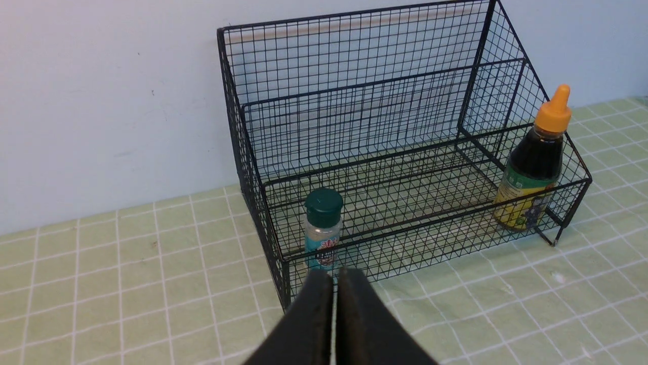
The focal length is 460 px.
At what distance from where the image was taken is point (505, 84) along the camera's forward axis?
0.718 m

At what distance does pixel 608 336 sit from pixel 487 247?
0.524ft

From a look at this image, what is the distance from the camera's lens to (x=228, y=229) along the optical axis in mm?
602

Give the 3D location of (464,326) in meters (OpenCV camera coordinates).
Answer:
(0.152, 0.152, 0.504)

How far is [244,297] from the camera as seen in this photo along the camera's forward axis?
0.523 m

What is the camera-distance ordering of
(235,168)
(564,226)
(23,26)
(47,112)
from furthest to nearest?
(235,168), (564,226), (47,112), (23,26)

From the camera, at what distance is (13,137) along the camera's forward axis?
51.5cm

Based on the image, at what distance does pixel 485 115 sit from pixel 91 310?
62.7 centimetres

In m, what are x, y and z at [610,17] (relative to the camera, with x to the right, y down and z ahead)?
(0.451, -0.272, 0.728)

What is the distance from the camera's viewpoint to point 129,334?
1.599 feet

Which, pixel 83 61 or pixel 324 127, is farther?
pixel 324 127

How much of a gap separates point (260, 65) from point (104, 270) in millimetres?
311

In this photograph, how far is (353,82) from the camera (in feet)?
2.050

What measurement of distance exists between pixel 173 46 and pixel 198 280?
0.881 ft

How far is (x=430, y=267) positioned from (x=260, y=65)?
1.063ft

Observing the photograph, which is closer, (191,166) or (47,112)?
(47,112)

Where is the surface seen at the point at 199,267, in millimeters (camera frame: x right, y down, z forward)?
(-154, 96, 556)

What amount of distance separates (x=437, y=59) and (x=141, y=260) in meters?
0.477

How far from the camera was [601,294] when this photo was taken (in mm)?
556

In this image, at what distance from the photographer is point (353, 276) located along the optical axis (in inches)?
4.28

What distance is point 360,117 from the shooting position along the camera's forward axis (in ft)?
2.187

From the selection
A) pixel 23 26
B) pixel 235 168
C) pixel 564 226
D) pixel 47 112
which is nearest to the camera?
pixel 23 26
